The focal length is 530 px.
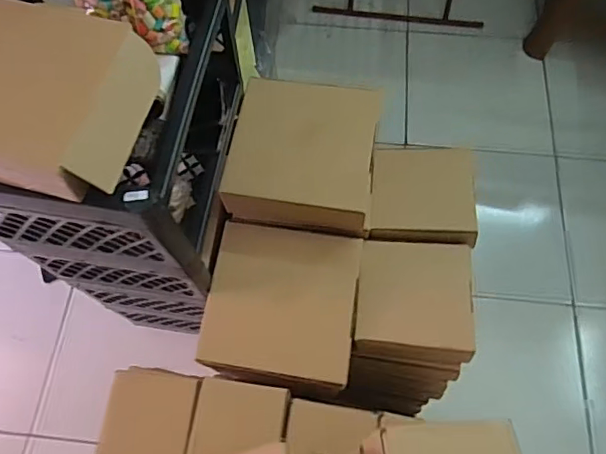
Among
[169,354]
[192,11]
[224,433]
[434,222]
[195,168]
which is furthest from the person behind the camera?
[169,354]

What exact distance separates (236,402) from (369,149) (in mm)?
390

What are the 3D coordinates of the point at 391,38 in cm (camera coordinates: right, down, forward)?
(28.3, -61.0, 164.3)

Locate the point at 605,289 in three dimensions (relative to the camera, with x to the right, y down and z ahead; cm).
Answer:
(82.8, 16.5, 147.4)

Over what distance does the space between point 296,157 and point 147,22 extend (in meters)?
0.320

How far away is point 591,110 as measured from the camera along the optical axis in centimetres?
154.3

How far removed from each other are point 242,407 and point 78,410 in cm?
82.4

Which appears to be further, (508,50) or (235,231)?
(508,50)

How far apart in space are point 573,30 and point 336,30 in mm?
720

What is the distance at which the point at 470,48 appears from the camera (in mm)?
1502

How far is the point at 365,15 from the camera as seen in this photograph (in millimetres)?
1681

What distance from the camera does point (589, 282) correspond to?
58.73 inches

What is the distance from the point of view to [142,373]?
686 mm

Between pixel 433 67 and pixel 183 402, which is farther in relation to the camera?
pixel 433 67

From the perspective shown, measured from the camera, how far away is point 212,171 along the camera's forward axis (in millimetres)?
724

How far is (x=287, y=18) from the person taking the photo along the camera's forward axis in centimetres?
168.5

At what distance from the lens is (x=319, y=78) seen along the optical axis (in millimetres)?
1684

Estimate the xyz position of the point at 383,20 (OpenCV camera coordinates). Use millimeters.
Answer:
(266, -686, 1688)

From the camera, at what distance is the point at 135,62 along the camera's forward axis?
18.71 inches

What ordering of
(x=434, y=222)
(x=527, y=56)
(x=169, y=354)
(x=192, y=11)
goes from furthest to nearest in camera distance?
(x=527, y=56), (x=169, y=354), (x=434, y=222), (x=192, y=11)

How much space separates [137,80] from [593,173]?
1403mm

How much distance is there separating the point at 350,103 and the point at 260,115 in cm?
13.9

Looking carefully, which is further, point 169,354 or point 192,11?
point 169,354
